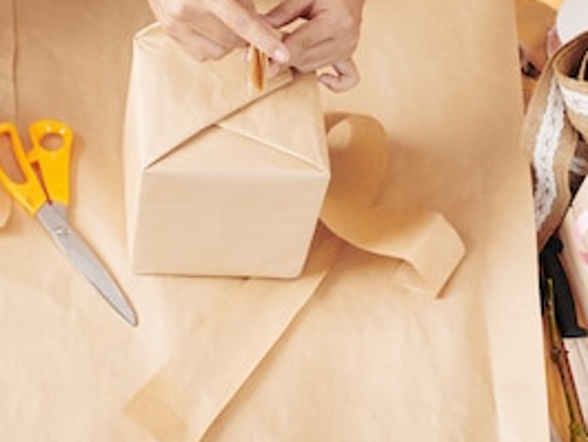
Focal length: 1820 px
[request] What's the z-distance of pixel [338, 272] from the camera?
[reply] 166.4 centimetres
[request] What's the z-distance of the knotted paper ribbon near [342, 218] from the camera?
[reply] 166.4 centimetres
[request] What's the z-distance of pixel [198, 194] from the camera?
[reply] 156.2 centimetres
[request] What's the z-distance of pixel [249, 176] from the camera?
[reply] 154.1 centimetres
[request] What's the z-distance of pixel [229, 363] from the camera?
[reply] 159.5 centimetres
